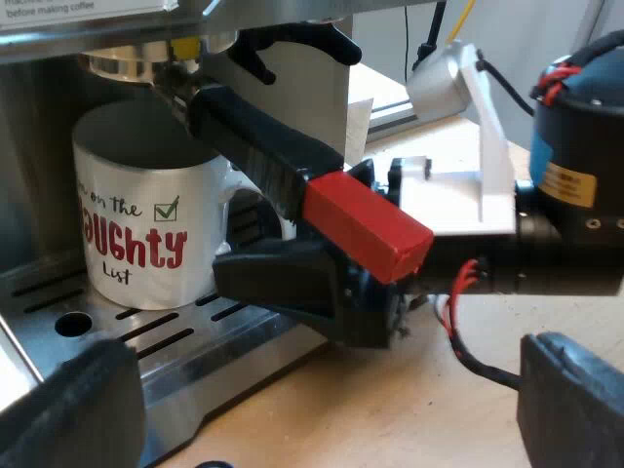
**What's the distance from my viewpoint to point <61, 438>?**
88 millimeters

**camera to point <113, 331> distance pls**
326 millimeters

**does point <565, 65> sit closer to the lens than point <292, 80> does
Answer yes or no.**
Yes

**Which object has the greater depth, point <367, 132> or point <434, 345>?**
Point <367, 132>

**Depth of point <563, 91> from the viewer?**
226 millimeters

